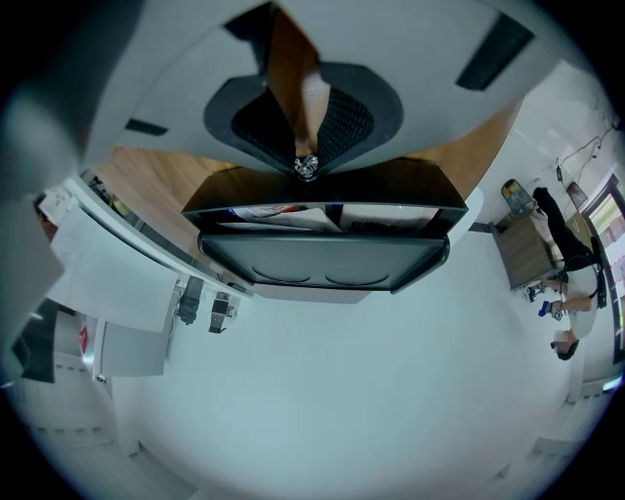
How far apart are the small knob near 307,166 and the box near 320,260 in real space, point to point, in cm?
8
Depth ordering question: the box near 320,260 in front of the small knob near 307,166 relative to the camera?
nope
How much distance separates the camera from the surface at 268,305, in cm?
88
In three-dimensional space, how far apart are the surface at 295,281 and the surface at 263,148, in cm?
15
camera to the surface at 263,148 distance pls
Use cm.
7
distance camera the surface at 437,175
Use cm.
10
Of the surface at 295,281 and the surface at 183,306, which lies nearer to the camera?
surface at 295,281
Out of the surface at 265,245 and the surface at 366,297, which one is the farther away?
surface at 366,297
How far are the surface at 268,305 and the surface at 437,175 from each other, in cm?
96
